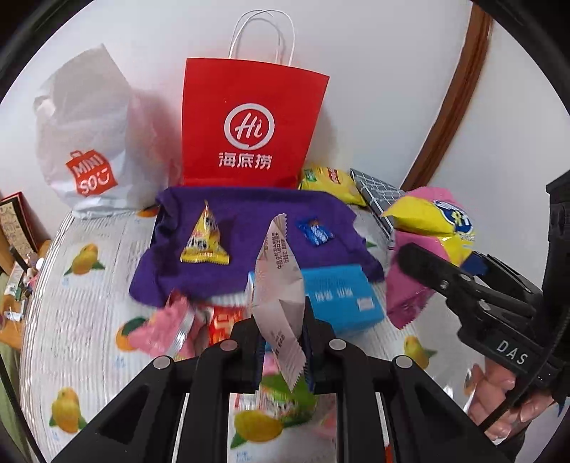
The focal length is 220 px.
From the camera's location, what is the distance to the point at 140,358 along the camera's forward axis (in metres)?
0.190

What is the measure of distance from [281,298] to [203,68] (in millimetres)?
331

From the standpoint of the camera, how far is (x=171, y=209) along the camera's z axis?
0.335m

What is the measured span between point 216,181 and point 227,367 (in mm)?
370

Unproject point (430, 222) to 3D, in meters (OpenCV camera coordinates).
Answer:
(0.091, -0.015, 0.110)

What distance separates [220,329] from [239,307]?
0.047 m

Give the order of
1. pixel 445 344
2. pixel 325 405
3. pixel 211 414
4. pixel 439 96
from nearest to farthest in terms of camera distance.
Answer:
pixel 211 414 → pixel 325 405 → pixel 445 344 → pixel 439 96

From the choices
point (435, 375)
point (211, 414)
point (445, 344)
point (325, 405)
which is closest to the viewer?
point (211, 414)

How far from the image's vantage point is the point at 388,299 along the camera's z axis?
0.132 metres

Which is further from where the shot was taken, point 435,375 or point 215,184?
point 215,184

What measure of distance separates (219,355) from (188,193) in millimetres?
359

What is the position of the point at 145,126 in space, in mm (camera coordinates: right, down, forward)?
(-229, -204, 275)

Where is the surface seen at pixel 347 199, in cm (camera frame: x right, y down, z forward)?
(15.4, -11.2, 48.7)

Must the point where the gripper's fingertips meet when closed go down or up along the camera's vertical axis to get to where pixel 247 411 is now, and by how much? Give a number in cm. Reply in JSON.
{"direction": "down", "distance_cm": 13.7}

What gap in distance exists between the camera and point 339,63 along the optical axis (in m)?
0.329

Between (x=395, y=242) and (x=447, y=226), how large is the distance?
0.123ft

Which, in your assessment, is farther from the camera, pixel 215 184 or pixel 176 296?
pixel 215 184

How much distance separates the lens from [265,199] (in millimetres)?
418

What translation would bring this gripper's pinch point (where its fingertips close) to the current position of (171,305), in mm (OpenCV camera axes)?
(-116, 26, 75)

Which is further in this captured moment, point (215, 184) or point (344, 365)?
point (215, 184)

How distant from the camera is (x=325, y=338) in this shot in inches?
3.19

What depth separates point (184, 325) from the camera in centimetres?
19.3

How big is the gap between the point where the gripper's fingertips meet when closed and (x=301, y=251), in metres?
0.230

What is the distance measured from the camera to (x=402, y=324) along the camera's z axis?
0.128m

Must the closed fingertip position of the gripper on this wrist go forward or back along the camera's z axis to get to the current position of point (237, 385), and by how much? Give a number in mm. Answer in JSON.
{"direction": "back", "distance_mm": 68}

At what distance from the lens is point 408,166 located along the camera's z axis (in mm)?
602

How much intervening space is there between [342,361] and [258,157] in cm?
36.4
